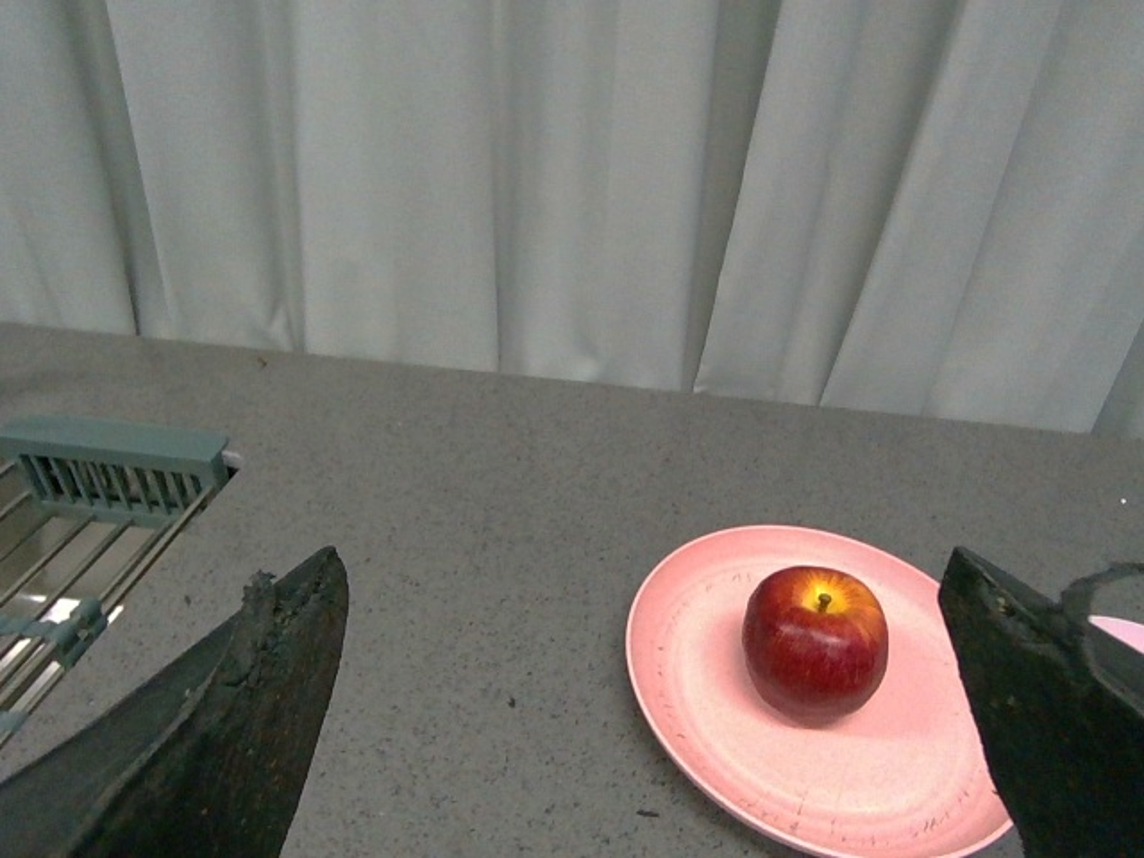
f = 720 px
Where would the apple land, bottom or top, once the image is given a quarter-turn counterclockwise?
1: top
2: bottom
1
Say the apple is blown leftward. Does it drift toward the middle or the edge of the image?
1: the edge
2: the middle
2
